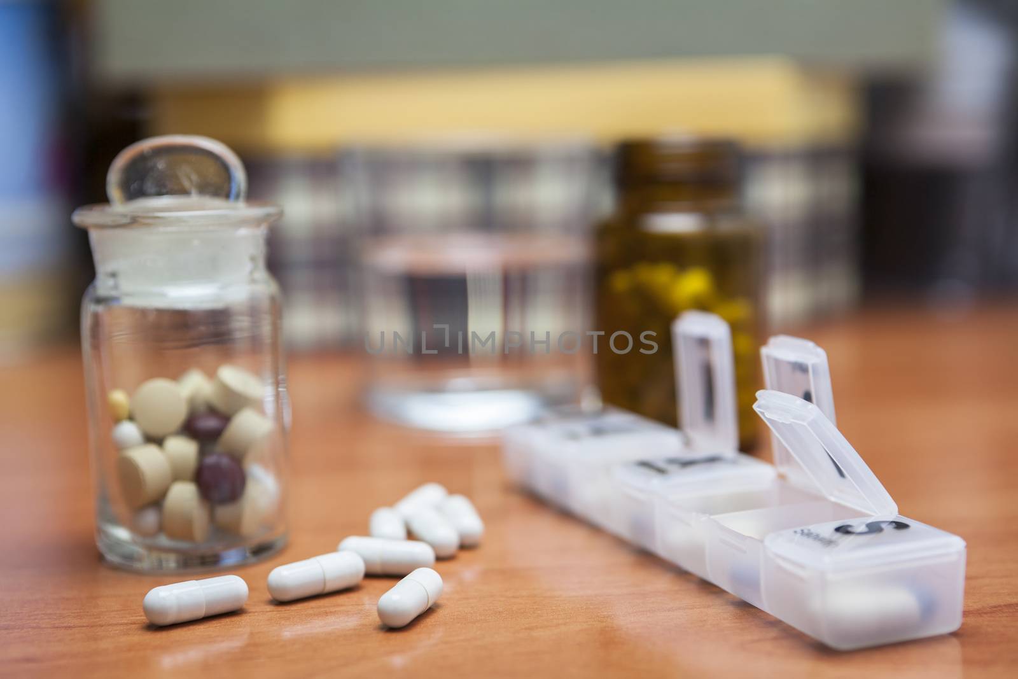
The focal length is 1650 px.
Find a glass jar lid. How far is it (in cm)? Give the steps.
Pixel: (175, 188)
Edges: (76, 210), (277, 205)
Apparent size = √((277 − 76)² + (210 − 205)²) = 201 px
True size ≈ 4.4 cm
Depth = focal length × true size / apparent size = 1650 × 4.4 / 201 = 36.1 cm
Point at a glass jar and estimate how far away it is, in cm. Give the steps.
Pixel: (182, 363)
Edges: (173, 137), (191, 567)
Apparent size = √((191 − 173)² + (567 − 137)²) = 430 px
True size ≈ 9.3 cm
Depth = focal length × true size / apparent size = 1650 × 9.3 / 430 = 35.7 cm
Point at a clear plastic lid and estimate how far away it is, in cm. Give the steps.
Pixel: (861, 543)
Edges: (766, 545), (961, 539)
Apparent size = √((961 − 766)² + (545 − 539)²) = 195 px
True size ≈ 3.6 cm
Depth = focal length × true size / apparent size = 1650 × 3.6 / 195 = 30.5 cm
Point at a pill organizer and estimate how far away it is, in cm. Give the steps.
Pixel: (781, 506)
Edges: (508, 437), (960, 620)
Apparent size = √((960 − 508)² + (620 − 437)²) = 488 px
True size ≈ 9.8 cm
Depth = focal length × true size / apparent size = 1650 × 9.8 / 488 = 33.1 cm
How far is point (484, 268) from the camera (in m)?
0.487
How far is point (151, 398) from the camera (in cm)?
35.2
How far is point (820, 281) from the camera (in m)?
0.659
